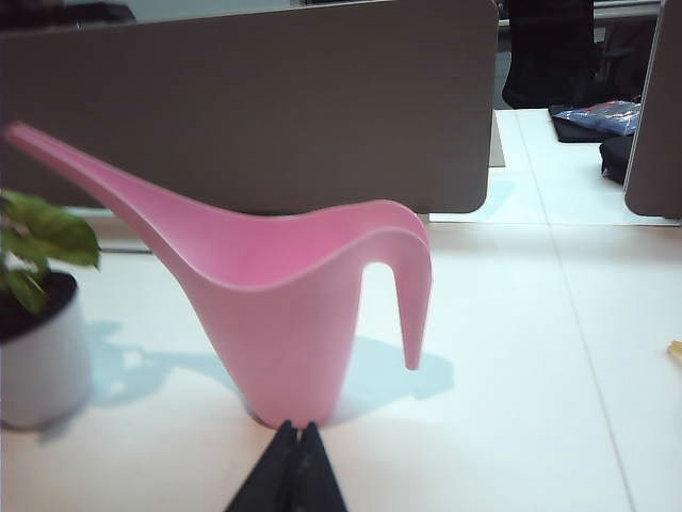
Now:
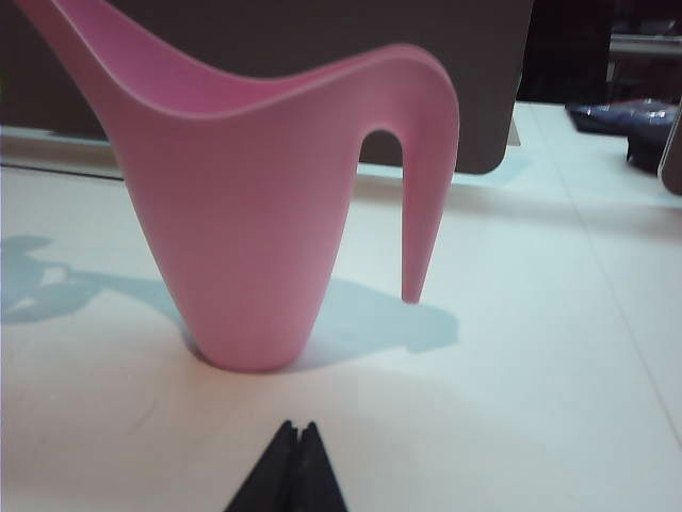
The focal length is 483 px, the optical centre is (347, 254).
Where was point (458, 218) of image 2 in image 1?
[453, 257]
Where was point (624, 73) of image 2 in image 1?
[614, 38]
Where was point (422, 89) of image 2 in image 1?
[400, 239]
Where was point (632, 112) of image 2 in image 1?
[607, 117]
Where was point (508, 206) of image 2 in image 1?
[493, 240]
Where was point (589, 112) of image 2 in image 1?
[570, 117]
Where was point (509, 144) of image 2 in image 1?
[495, 168]
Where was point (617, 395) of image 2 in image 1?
[574, 421]
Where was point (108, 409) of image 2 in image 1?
[201, 472]
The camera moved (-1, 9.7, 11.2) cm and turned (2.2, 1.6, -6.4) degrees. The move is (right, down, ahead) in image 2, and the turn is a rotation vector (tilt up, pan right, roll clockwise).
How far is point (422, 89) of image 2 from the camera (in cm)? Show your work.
Same point in image 1: (400, 239)
Lens distortion: small
Corrected for the turn = (400, 239) rotated by (-2.2, -1.6, 6.4) degrees = (387, 263)
Parallax in y = 263 - 89 = 174 px
Pixels from centre = 263 - 254 = 9 px
Depth = (focal length * move down - pixels from centre * move ahead) / parallax = (483 * 9.7 - 9 * 11.2) / 174 = (4685.1 - 100.8) / 174 = 4584.3 / 174 = 26.3 cm
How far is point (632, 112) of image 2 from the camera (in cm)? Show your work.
Same point in image 1: (607, 117)
Lens distortion: small
Corrected for the turn = (607, 117) rotated by (-2.2, -1.6, 6.4) degrees = (600, 167)
Parallax in y = 167 - 112 = 55 px
Pixels from centre = 167 - 254 = -87 px
Depth = (focal length * move down - pixels from centre * move ahead) / parallax = (483 * 9.7 - (-87) * 11.2) / 55 = (4685.1 - (-974.4)) / 55 = 5659.5 / 55 = 102.9 cm
